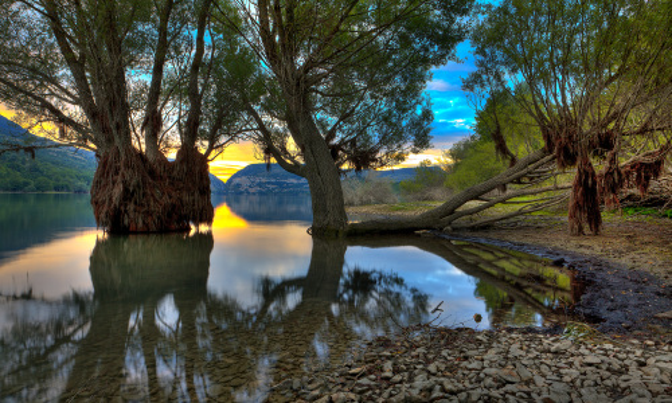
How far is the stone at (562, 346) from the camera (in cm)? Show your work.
Endpoints: (549, 351), (571, 342)
Real size ≈ 27.0 cm
Size in the image = √((571 - 549)² + (351 - 342)²) = 24 px
Focal length ≈ 360 px
Distance = focal length · real size / size in the image = 360 · 27.0 / 24 = 405.0 cm
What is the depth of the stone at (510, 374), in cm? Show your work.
Endpoints: (497, 373), (520, 379)
Real size ≈ 21.6 cm
Size in the image = √((520 - 497)² + (379 - 373)²) = 24 px
Distance = focal length · real size / size in the image = 360 · 21.6 / 24 = 324.0 cm
